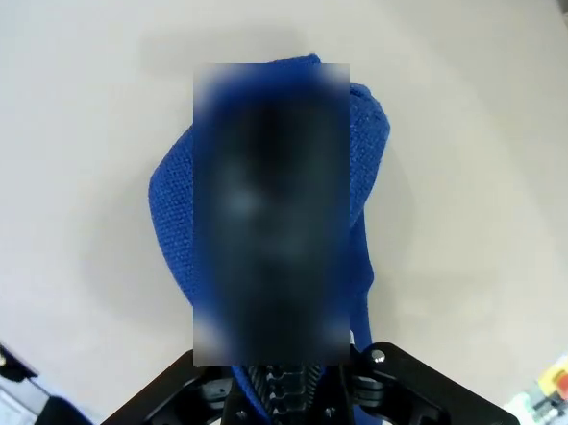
What's the depth of pixel (427, 147) in this frame?
approximately 184 mm
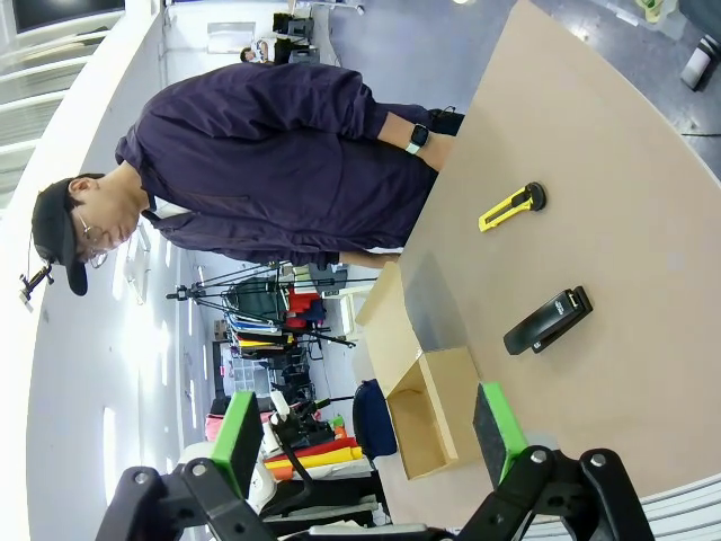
What's the depth of pixel (61, 204) in this frame?
approximately 623 mm
